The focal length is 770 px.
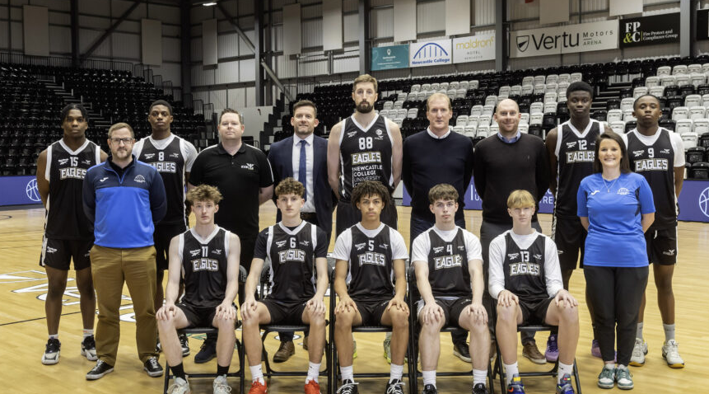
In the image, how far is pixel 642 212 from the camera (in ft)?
15.1

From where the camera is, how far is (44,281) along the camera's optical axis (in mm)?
8627

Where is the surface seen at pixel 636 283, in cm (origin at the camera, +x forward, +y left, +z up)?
(450, -165, -51)

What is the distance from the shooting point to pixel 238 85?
3026cm

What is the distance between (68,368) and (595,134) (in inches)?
151

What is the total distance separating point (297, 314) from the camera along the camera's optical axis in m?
4.45

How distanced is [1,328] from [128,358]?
159 cm

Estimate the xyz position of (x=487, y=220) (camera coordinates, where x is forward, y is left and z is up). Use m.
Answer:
(5.21, -0.90, -0.16)

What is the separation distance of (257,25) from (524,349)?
82.4 feet

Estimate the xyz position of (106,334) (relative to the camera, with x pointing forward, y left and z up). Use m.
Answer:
(4.95, 1.59, -0.88)

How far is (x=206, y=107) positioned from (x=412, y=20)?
1051cm

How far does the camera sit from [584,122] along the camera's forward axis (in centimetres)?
513

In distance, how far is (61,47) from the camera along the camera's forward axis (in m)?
29.1

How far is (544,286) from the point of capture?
453cm

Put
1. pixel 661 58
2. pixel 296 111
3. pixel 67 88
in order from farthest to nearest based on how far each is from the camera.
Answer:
pixel 67 88
pixel 661 58
pixel 296 111

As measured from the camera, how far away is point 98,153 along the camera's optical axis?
5.28m

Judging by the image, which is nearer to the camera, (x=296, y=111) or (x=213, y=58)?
(x=296, y=111)

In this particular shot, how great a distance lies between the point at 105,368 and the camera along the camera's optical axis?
16.2 feet

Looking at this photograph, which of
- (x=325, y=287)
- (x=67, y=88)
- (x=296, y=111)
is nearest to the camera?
(x=325, y=287)

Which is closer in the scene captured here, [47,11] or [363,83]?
[363,83]

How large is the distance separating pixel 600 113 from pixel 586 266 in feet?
48.4

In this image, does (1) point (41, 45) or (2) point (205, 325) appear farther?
(1) point (41, 45)

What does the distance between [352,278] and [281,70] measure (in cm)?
2515
